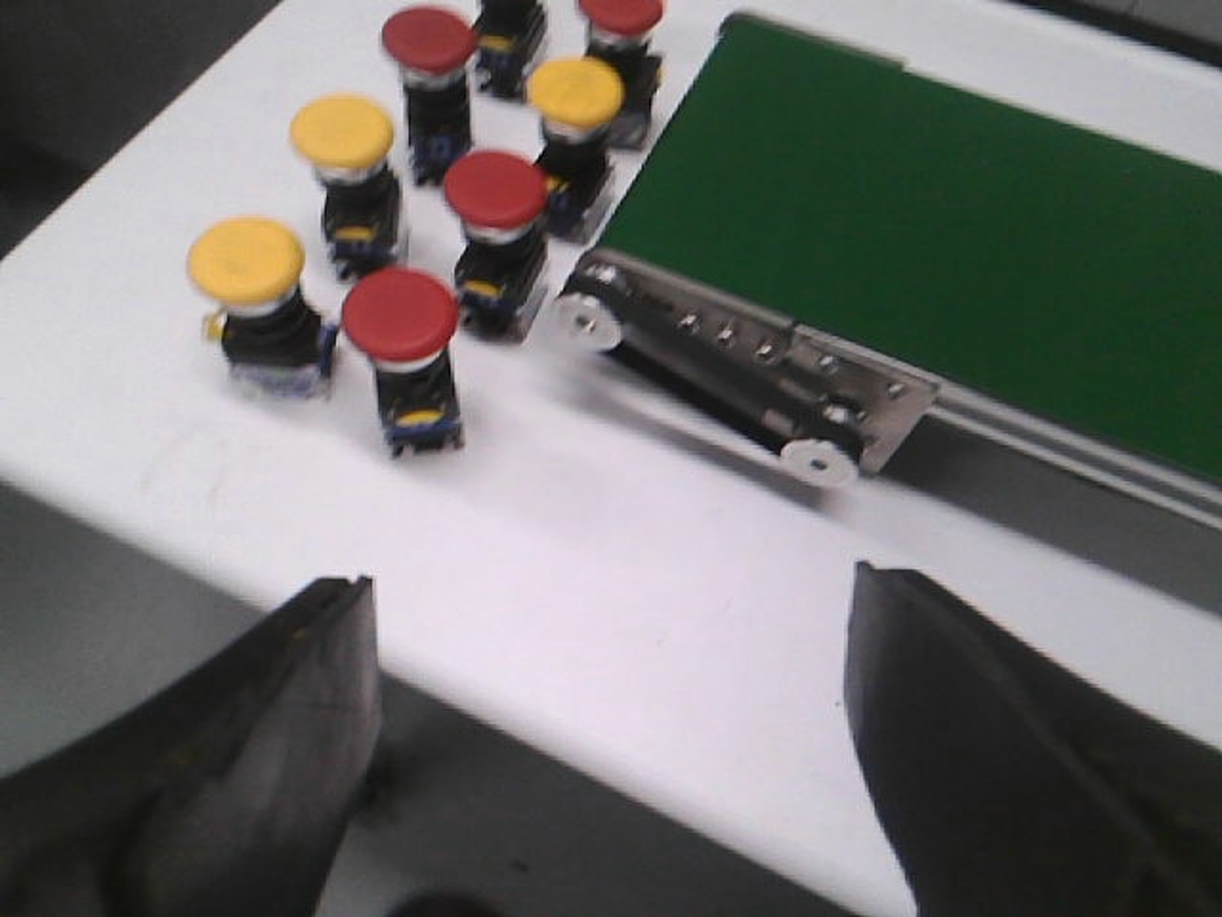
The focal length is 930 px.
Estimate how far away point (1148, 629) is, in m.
0.351
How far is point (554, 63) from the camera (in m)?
0.379
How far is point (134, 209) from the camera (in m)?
0.420
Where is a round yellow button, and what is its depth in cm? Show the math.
Position in the image: (575, 90)
Edges: (527, 93), (623, 93)
Apparent size = 623 − 527 = 96 px
True size ≈ 3.8 cm
Distance from the camera = focal length × true size ÷ apparent size = 930 × 3.8 ÷ 96 = 36.8 cm
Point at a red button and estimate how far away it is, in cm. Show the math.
Position in the image: (401, 314)
Edges: (342, 315), (457, 315)
Apparent size = 457 − 342 = 115 px
True size ≈ 3.7 cm
Distance from the camera = focal length × true size ÷ apparent size = 930 × 3.7 ÷ 115 = 29.9 cm
